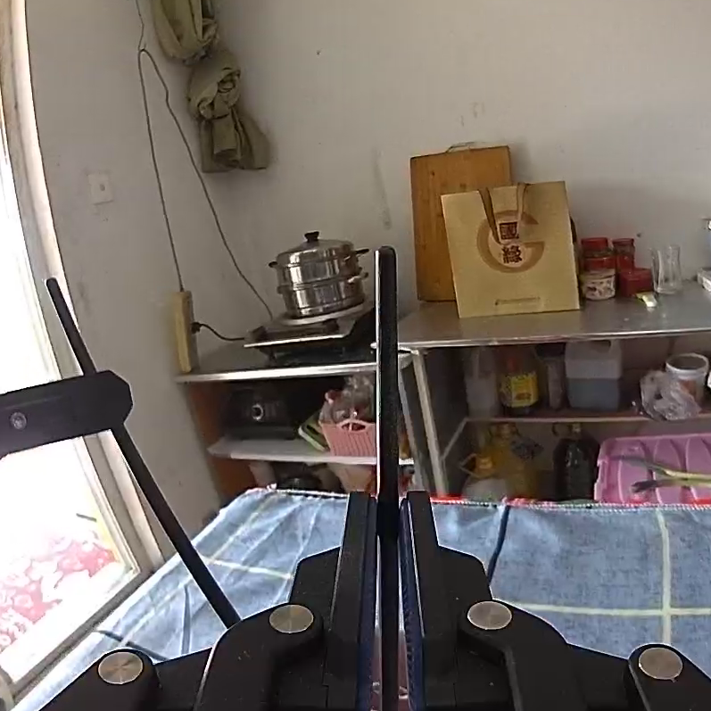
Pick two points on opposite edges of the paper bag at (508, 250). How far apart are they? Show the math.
True span ≈ 30.0 cm
Edge pixels: (450, 257), (572, 243)
Apparent span = √((572 - 450)² + (257 - 243)²) = 123 px
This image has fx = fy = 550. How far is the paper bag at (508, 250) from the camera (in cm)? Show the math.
Distance = focal length × true span / apparent span = 550 × 30.0 / 123 = 134.1 cm
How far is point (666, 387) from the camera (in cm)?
134.4
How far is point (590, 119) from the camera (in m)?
1.326
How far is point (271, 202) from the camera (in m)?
1.772
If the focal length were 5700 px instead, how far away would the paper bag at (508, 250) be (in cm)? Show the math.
Distance = focal length × true span / apparent span = 5700 × 30.0 / 123 = 1390.2 cm
